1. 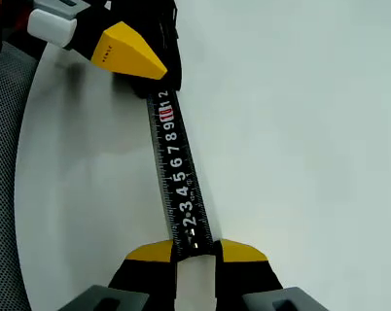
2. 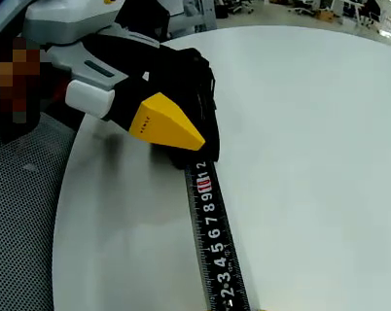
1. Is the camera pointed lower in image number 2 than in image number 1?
no
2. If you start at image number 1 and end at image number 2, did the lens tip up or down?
up
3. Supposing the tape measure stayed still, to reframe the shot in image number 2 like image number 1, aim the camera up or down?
down
